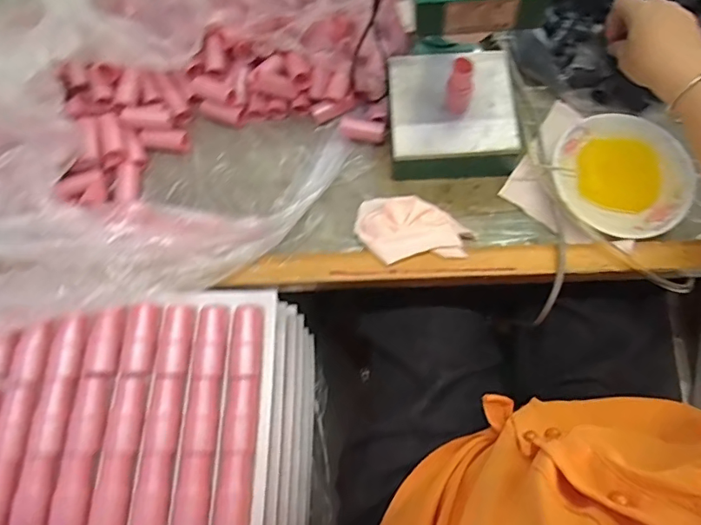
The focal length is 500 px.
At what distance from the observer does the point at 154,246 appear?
0.448m

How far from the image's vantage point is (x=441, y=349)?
551 mm

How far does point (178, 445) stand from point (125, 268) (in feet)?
0.489

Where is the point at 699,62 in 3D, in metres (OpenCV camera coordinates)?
(0.311, -0.178, 0.413)

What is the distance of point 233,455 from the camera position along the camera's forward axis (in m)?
0.422

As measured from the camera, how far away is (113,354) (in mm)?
449

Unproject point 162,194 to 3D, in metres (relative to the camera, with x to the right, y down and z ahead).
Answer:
(-0.193, -0.072, 0.540)

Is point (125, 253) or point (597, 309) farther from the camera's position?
point (597, 309)

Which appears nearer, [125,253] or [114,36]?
[125,253]

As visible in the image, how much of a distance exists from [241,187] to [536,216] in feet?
1.011

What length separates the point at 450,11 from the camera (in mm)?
324

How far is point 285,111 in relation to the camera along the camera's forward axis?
0.552 meters

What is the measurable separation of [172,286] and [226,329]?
0.059 meters

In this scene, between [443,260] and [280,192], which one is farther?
[280,192]

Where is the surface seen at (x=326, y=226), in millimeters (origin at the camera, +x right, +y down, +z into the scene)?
(-24, -37, 518)

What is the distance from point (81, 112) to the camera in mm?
540

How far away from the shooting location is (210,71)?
0.547 m

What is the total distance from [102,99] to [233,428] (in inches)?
14.52

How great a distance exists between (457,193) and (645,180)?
18.6 cm

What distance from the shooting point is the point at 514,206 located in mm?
500

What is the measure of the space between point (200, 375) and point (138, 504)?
100 millimetres
